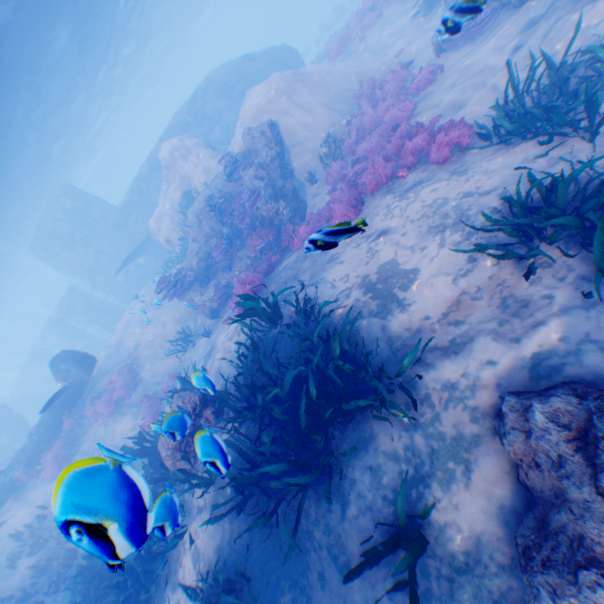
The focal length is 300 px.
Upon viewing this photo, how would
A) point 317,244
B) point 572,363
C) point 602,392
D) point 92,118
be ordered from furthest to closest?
point 92,118, point 572,363, point 602,392, point 317,244

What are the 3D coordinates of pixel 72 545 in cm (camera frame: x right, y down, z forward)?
(-833, 884, 1095)

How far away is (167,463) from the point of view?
745cm

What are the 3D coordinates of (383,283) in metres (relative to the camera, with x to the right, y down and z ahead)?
(1.79, -0.40, 6.62)

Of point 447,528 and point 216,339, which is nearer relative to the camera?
point 447,528

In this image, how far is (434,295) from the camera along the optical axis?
564cm

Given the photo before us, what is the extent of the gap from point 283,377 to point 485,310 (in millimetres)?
3697

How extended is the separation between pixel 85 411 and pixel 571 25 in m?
22.1

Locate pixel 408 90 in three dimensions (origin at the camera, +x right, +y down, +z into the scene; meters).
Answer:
(4.00, -7.99, 11.38)

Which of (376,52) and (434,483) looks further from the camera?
(376,52)

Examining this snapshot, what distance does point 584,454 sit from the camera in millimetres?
2926

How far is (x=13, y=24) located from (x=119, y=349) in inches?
601

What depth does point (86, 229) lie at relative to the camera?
94.1ft

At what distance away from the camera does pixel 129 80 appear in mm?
33188

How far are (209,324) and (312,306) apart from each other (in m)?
9.00

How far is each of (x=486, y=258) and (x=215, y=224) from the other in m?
12.1

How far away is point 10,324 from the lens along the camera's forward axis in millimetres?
70750

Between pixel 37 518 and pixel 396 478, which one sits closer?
pixel 396 478

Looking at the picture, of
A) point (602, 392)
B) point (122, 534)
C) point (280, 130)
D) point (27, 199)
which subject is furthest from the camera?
point (27, 199)

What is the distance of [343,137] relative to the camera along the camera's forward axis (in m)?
12.9

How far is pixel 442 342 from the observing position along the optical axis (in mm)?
5082

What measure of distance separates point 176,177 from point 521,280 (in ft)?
65.6

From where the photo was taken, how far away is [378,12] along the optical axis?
1717 centimetres
